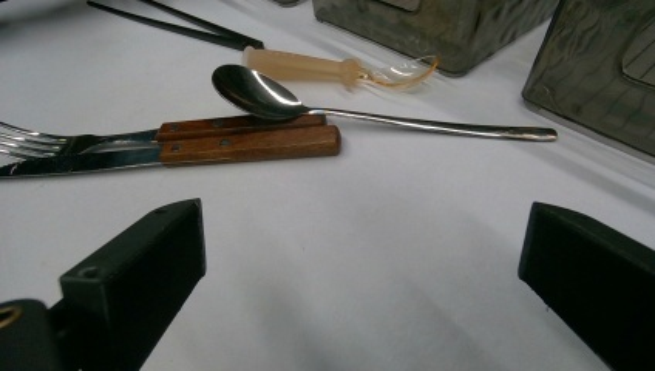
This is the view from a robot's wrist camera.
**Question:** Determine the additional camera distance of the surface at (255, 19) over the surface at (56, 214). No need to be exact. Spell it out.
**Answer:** Thirteen centimetres.

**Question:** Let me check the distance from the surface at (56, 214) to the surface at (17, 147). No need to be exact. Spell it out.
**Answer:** Seven centimetres.

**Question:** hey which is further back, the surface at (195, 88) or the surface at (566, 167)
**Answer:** The surface at (195, 88).

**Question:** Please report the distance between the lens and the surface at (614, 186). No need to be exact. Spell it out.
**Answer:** Fifteen centimetres.

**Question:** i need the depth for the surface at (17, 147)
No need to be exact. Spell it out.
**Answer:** Twenty centimetres.

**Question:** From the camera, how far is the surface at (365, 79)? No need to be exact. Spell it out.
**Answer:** Twenty-two centimetres.

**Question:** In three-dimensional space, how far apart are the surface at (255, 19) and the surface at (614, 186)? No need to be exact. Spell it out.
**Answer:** Twenty-nine centimetres.

